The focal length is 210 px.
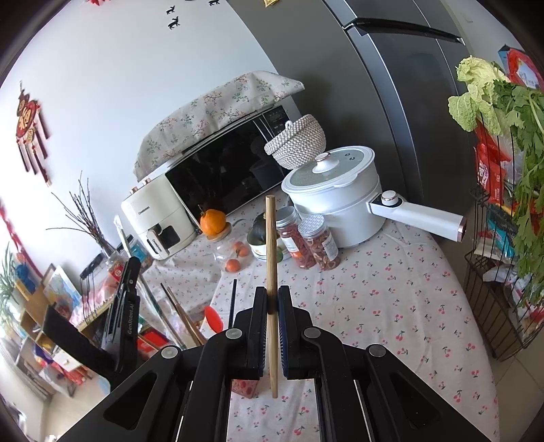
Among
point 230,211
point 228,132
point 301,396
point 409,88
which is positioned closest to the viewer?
point 301,396

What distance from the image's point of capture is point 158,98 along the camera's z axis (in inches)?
27.34

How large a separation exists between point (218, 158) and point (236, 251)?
0.300 m

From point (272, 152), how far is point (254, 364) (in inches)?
20.60

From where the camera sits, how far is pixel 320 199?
400 millimetres

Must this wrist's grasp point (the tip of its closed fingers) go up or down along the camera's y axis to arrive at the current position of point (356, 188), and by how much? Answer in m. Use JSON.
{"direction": "up", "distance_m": 0.135}

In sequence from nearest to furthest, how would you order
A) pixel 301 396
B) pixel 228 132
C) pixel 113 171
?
pixel 301 396 → pixel 228 132 → pixel 113 171

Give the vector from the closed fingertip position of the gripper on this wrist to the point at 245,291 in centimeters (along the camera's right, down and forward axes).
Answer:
(-7.6, 9.8, 40.3)

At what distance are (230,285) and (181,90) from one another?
34.64 inches

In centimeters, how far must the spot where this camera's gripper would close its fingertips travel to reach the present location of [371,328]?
26.1

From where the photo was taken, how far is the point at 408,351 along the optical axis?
0.764 feet

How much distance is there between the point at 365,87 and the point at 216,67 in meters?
0.703

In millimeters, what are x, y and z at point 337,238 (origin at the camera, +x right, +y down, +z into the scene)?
(140, -3, 448)

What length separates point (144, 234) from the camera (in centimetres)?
68.7

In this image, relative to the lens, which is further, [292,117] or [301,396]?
[292,117]

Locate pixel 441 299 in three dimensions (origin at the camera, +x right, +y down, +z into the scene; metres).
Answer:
(0.280, 0.100, 0.258)

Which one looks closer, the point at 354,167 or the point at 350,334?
the point at 350,334

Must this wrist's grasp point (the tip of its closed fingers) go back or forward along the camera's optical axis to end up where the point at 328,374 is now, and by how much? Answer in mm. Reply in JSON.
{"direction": "back", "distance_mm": 76}

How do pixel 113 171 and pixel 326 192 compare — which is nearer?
pixel 326 192

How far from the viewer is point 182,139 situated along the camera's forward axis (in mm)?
528

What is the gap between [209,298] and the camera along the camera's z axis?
31.00 inches

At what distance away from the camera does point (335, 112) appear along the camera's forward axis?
635 mm

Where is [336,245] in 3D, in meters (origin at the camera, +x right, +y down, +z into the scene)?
(0.142, 0.013, 0.464)

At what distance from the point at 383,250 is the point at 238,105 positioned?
563 millimetres

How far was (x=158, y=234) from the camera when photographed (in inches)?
26.24

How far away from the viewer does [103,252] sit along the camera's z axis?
0.848 metres

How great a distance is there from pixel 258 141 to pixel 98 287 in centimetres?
106.1
